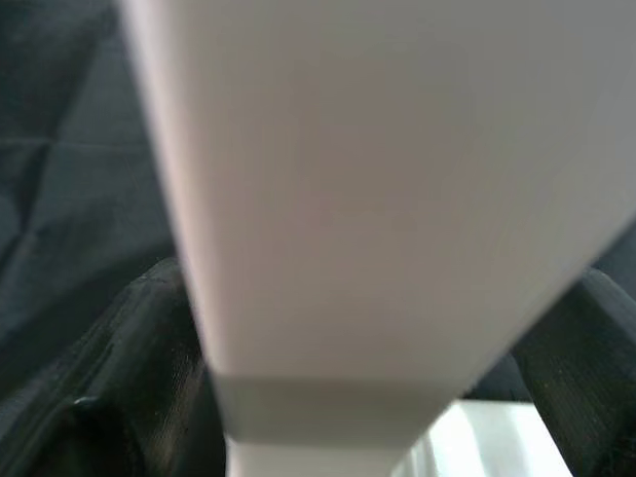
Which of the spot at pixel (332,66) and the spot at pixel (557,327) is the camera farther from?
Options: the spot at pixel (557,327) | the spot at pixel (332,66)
the spot at pixel (557,327)
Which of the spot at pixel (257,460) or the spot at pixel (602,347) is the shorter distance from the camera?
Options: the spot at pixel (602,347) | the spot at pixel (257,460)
the spot at pixel (602,347)
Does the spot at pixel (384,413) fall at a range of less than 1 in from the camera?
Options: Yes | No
No
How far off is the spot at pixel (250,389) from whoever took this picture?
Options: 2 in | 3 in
3 in
